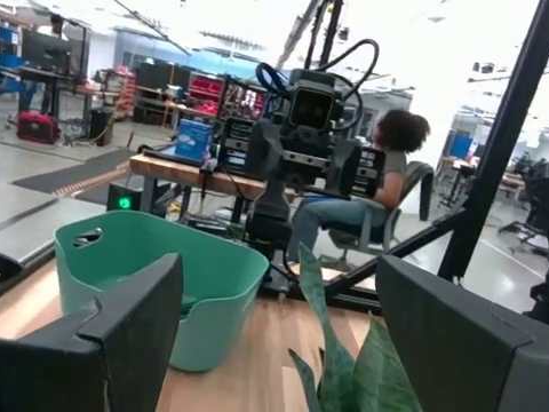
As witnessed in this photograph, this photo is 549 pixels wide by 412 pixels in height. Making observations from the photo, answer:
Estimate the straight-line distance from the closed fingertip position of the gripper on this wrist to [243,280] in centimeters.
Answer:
47.2

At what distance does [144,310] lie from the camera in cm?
7.3

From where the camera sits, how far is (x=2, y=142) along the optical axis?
4603mm

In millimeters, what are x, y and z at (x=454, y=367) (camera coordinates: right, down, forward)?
(35, 32, 74)

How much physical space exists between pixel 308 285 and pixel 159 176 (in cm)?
152.8

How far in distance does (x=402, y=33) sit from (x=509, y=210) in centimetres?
298.8

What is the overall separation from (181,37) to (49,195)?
2.87 meters

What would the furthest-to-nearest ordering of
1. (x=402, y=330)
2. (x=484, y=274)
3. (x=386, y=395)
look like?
(x=484, y=274) → (x=386, y=395) → (x=402, y=330)

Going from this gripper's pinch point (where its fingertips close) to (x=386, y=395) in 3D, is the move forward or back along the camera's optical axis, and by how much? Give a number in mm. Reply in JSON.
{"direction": "forward", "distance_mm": 114}

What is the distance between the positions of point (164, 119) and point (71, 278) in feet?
17.33

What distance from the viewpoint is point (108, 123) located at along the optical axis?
5.22 m

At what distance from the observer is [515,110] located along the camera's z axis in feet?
2.10

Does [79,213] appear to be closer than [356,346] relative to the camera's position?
No

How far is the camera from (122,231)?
590 millimetres

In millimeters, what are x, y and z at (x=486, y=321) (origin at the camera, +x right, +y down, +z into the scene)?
(38, 21, 69)

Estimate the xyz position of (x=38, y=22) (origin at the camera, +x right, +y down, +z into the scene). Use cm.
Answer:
(-315.3, -244.8, 475.0)

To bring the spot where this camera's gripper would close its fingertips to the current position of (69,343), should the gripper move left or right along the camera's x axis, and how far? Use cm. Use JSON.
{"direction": "left", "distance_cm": 3.7}

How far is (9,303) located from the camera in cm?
49.6

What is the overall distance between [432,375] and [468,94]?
5.51m

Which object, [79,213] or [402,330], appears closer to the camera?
[402,330]

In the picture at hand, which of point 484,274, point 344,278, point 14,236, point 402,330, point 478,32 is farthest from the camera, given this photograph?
point 478,32

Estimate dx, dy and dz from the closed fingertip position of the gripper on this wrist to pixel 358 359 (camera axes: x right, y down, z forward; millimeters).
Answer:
(47, 76, 121)

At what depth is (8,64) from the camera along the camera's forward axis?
15.677 ft

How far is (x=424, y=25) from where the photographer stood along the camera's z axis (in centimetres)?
459.8

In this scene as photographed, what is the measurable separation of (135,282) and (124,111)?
5.81m

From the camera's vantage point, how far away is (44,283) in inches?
22.17
